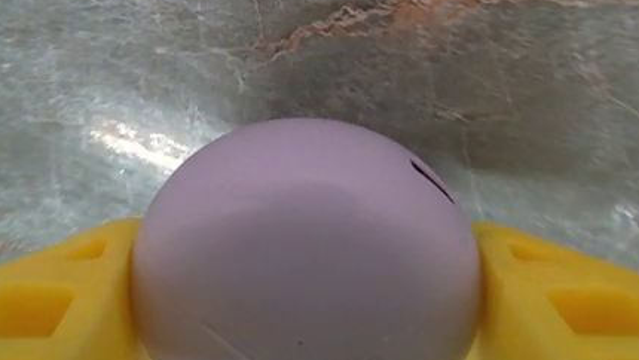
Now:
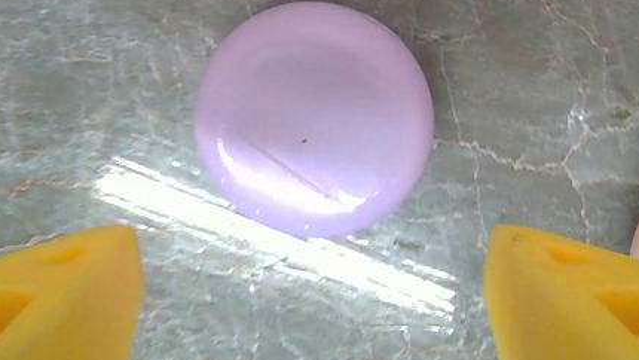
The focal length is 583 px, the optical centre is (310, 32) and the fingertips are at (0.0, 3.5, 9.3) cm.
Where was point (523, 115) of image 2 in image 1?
[560, 208]
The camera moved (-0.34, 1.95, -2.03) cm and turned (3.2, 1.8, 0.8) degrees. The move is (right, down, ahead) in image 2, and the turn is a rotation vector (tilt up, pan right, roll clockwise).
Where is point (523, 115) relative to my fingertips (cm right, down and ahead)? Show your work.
In image 1: (560, 208)
Lens distortion: small
With the camera's turn undone = (560, 208) rotated by (-3.2, -1.8, -0.8) degrees = (546, 238)
Disparity in y = 238 − 115 = 123 px
Pixels from centre = 238 − 32 = 206 px
Depth = (focal length × move down − pixels from centre × move ahead) / disparity = (583 × 1.95 − 206 × (-2.03)) / 123 = (1136.85 − (-418.18)) / 123 = 1555.03 / 123 = 12.6 cm
Right of the camera = (x − centre x) × depth / focal length = (523 − 310) × 12.6 / 583 = 4.6 cm
Down from the camera = (y − centre y) × depth / focal length = (115 − 32) × 12.6 / 583 = 1.8 cm
From the fingertips = (right, down, depth) − fingertips = (4.6, 1.8, 12.6) − (0.0, 3.5, 9.3) = (4.6, -1.7, 3.3) cm
Between the fingers? no
